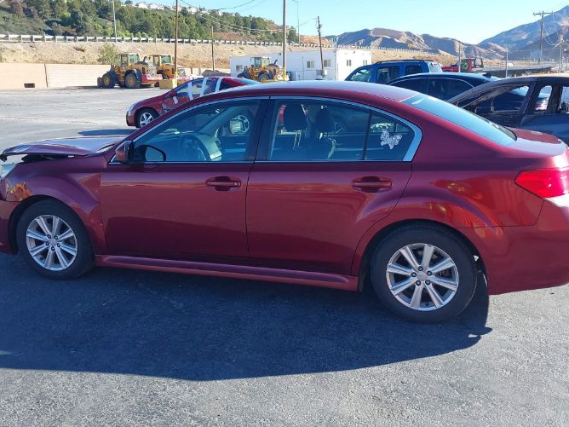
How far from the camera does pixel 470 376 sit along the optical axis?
3.51 meters

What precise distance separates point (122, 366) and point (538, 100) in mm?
6276

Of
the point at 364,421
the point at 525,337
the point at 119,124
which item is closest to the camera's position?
the point at 364,421

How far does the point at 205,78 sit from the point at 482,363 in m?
15.7

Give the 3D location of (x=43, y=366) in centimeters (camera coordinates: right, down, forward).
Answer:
(-149, 94, 375)

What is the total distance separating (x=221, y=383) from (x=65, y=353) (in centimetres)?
113

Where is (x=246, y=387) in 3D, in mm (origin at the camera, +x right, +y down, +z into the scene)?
(-217, 998, 3447)

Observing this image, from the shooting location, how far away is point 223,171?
4.46 meters

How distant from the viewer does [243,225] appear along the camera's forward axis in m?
4.43

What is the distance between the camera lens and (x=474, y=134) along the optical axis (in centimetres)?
410

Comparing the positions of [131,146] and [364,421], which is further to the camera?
[131,146]

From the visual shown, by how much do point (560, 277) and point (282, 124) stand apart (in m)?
2.21

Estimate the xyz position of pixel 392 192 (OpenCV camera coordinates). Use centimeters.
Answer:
(73, -15, 404)

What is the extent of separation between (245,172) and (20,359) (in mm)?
1934

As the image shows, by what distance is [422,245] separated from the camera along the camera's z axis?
4.07m

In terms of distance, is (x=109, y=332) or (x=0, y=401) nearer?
(x=0, y=401)

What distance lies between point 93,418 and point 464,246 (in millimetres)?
2534

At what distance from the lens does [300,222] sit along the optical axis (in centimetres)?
429

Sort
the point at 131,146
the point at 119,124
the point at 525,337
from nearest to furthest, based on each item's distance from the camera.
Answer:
the point at 525,337, the point at 131,146, the point at 119,124

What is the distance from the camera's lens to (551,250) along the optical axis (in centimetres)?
392

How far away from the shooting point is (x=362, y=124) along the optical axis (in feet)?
13.9

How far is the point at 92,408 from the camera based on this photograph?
3.28m
